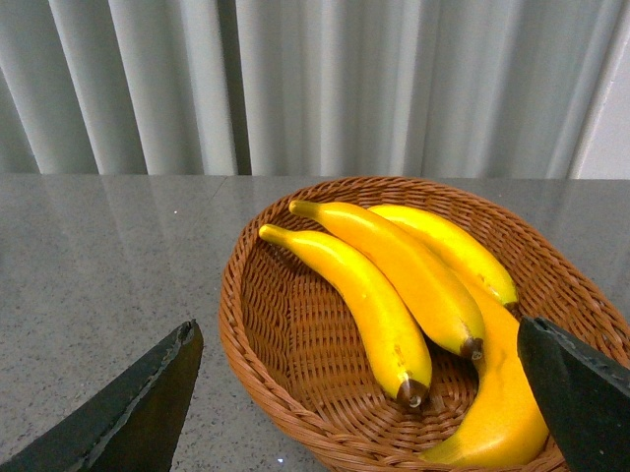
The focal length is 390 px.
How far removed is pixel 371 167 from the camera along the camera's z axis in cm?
66.9

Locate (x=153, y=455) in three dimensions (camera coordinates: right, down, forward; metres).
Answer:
(-0.032, 0.043, 0.077)

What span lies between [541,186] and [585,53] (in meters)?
0.19

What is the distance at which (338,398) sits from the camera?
10.13 inches

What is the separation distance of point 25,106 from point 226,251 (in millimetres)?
439

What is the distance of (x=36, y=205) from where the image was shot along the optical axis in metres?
0.54

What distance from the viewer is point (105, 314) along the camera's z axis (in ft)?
1.12

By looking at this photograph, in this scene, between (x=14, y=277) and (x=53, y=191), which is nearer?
(x=14, y=277)

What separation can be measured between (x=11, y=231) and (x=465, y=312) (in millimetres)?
526

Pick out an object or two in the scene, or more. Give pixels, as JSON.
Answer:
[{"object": "basket", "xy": [267, 365]}]

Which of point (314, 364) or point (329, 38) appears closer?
point (314, 364)

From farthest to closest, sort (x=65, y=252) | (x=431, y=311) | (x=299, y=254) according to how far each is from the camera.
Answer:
(x=65, y=252) → (x=299, y=254) → (x=431, y=311)

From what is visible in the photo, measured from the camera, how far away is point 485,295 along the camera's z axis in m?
0.30

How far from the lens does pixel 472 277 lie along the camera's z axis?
12.80 inches

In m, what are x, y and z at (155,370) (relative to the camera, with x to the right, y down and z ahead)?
(-0.033, 0.027, 0.080)

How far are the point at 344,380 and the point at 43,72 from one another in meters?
0.63

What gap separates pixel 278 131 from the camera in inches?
24.83

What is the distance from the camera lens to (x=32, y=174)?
0.65 metres
